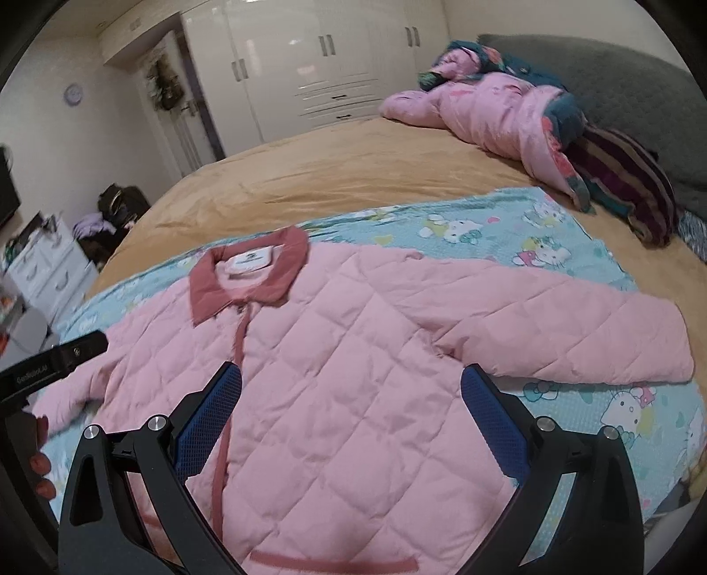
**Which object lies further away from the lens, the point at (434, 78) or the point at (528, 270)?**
Measured from the camera, the farther of the point at (434, 78) and the point at (528, 270) is the point at (434, 78).

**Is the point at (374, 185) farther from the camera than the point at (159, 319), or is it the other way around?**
In this photo, of the point at (374, 185) and the point at (159, 319), the more distant one is the point at (374, 185).

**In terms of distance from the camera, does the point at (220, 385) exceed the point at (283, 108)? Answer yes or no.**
no

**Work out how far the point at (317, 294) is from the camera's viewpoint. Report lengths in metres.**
The point at (317, 294) sits 0.373 meters from the camera.

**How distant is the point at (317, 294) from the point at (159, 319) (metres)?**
The point at (159, 319) and the point at (317, 294) are 0.303 meters apart.

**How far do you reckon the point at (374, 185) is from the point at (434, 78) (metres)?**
The Euclidean distance from the point at (374, 185) to the point at (434, 78) measures 0.929 meters.

